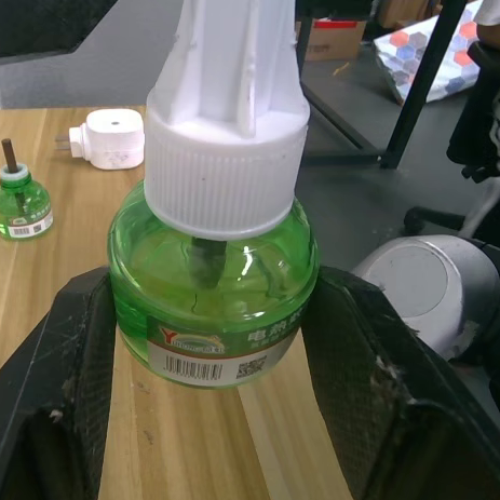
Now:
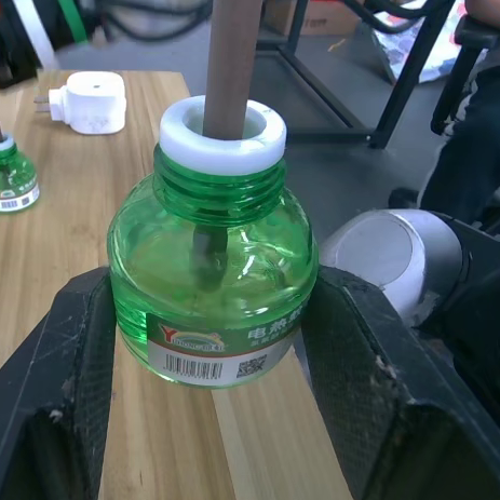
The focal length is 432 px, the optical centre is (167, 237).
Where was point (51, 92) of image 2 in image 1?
[71, 130]
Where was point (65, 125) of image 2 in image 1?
[85, 162]
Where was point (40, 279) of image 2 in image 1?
hidden
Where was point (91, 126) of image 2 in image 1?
[110, 162]
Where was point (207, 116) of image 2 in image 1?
moved
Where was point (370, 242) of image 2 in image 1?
[401, 270]
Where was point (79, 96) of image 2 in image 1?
[98, 133]
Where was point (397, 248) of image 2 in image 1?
[431, 277]
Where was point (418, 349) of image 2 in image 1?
on the gripper
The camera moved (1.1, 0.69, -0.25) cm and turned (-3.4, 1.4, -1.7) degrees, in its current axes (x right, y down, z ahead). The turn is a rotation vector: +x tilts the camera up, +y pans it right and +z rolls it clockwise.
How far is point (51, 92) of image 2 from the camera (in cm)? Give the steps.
In image 1: (71, 130)
Lens distortion: small
With the camera's turn undone = (71, 130) rotated by (3.4, -1.4, 1.7) degrees = (62, 99)
Parallax in x = 62 - 51 = 11 px
Pixels from centre = 62 - 167 = -105 px
Depth = (focal length * move right - pixels from centre * move ahead) / parallax = (432 * 1.1 - (-105) * (-0.25)) / 11 = (475.2 - 26.25) / 11 = 448.95 / 11 = 40.8 cm
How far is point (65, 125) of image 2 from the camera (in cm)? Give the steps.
In image 1: (85, 162)
Lens distortion: small
With the camera's turn undone = (85, 162) rotated by (3.4, -1.4, 1.7) degrees = (76, 132)
Parallax in x = 76 - 65 = 11 px
Pixels from centre = 76 - 167 = -91 px
Depth = (focal length * move right - pixels from centre * move ahead) / parallax = (432 * 1.1 - (-91) * (-0.25)) / 11 = (475.2 - 22.75) / 11 = 452.45 / 11 = 41.1 cm
